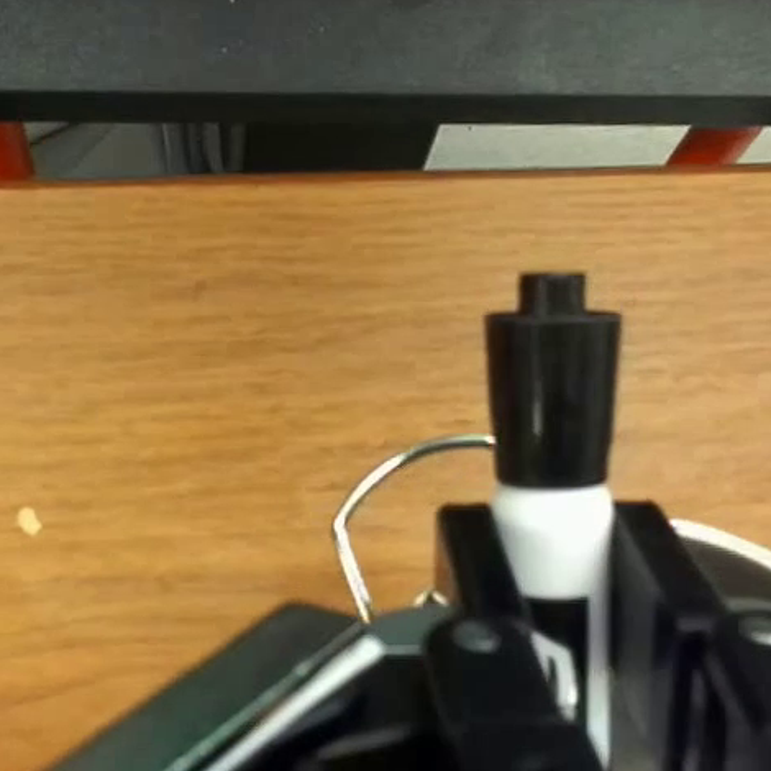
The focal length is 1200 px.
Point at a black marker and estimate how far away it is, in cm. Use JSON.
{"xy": [553, 520], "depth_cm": 15.7}
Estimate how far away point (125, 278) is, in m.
0.251
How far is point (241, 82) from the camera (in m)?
0.287
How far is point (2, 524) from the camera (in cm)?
23.7
